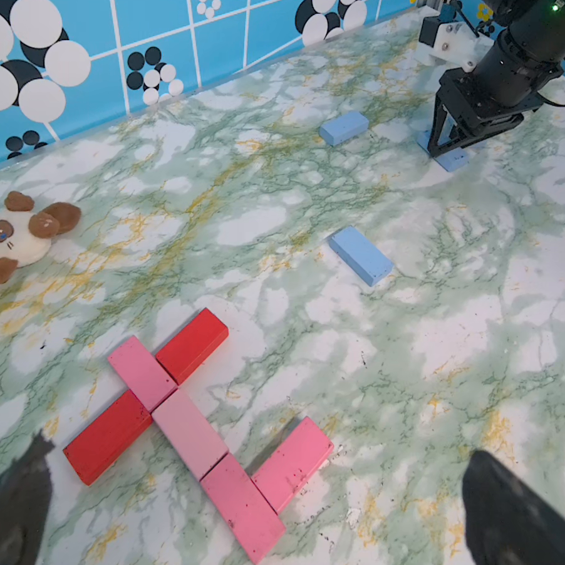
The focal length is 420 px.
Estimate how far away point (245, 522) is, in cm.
28.9
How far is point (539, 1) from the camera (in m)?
0.358
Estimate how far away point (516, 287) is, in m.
0.416
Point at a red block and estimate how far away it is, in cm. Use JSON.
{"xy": [206, 331], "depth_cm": 37.7}
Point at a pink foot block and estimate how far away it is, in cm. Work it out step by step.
Location: (281, 477)
Opposite edges: (264, 496), (322, 432)
Apparent span = √((322 − 264)² + (496 − 432)²) = 86 px
Real span ≈ 6.0 cm
Depth = focal length × real span / apparent span = 420 × 6.0 / 86 = 29.3 cm
